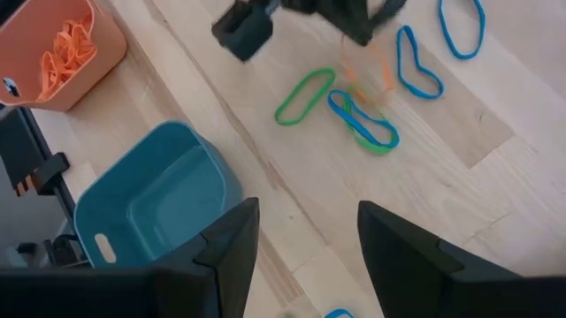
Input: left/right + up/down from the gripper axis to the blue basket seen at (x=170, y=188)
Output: Move 13.8cm to the left and 8.6cm down.
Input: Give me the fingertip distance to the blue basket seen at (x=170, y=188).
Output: 25.3cm from the fingertips.
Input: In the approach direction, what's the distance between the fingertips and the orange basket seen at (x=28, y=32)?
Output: 29.3cm or so.
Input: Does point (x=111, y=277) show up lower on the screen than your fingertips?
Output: Yes.
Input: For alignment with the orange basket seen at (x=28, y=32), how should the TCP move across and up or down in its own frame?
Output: Shift 33.1cm to the left and 8.2cm up.
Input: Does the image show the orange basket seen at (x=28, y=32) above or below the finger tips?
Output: The orange basket seen at (x=28, y=32) appears above the finger tips in the image.
